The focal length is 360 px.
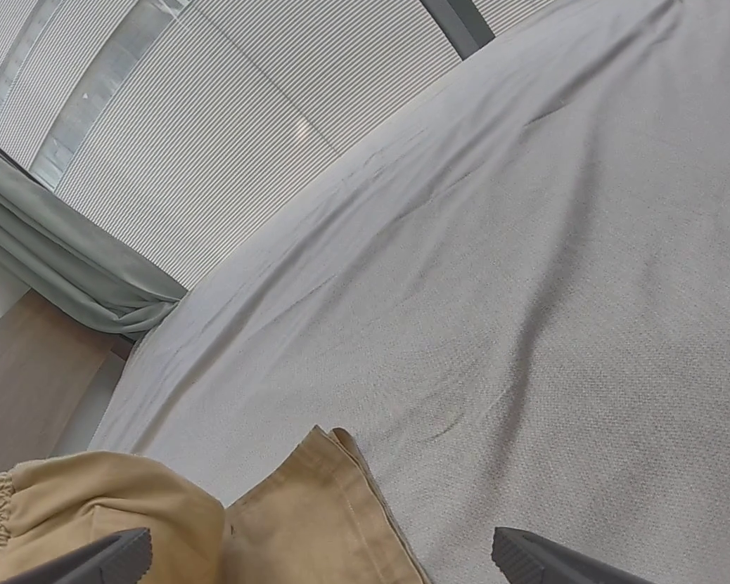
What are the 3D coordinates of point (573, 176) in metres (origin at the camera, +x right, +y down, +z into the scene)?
(0.192, -0.110, 0.315)

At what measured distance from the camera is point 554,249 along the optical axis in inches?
10.68

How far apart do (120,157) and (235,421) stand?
3.699 ft

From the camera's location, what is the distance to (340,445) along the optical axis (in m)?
0.253

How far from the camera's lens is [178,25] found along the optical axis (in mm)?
921

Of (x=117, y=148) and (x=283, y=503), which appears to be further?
(x=117, y=148)

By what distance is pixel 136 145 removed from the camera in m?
1.051

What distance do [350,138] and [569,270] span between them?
105.8 centimetres

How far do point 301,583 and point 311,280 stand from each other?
402mm

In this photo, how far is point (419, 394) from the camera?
0.848 ft

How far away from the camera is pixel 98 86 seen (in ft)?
3.091

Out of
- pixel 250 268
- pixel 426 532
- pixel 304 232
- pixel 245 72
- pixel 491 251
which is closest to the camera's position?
pixel 426 532

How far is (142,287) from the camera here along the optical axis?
1176 mm

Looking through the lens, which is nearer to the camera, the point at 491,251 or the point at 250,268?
the point at 491,251

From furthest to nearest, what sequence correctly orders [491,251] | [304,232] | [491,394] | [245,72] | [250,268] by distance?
1. [245,72]
2. [250,268]
3. [304,232]
4. [491,251]
5. [491,394]

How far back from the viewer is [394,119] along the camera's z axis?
3.135ft

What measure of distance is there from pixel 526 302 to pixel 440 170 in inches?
12.06

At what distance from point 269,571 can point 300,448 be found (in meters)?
0.097

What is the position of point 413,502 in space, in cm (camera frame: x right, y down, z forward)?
(3.2, 12.6, 19.9)

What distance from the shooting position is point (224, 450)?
372 millimetres

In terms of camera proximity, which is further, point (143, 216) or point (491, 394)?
point (143, 216)

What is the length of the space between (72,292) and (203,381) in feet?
2.984

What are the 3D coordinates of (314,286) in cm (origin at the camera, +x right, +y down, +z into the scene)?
(-7.0, -0.9, 50.8)
